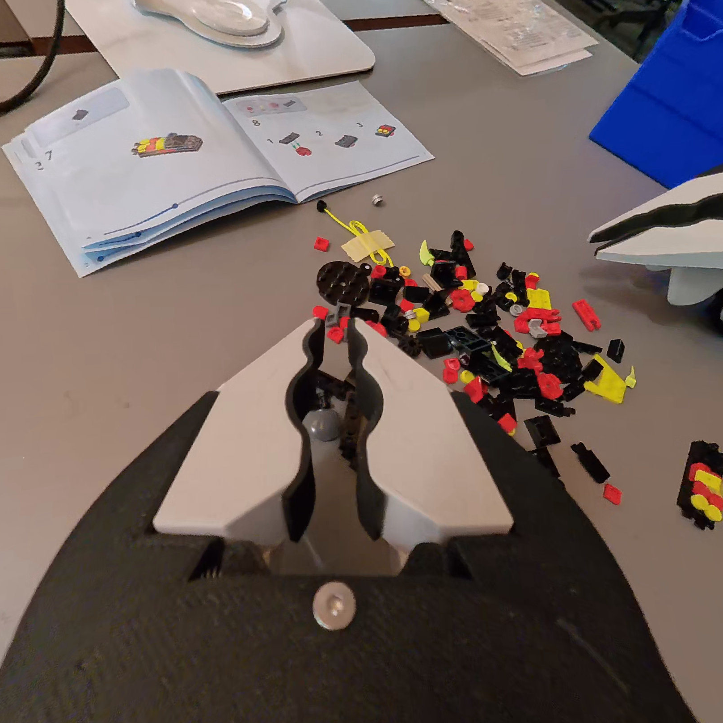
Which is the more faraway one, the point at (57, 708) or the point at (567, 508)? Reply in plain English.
My answer is the point at (567, 508).
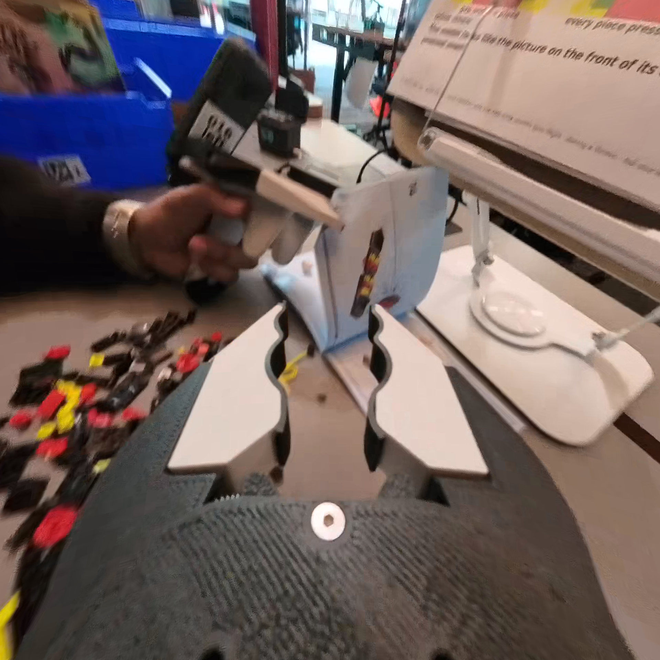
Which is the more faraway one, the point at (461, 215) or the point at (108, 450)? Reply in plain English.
My answer is the point at (461, 215).
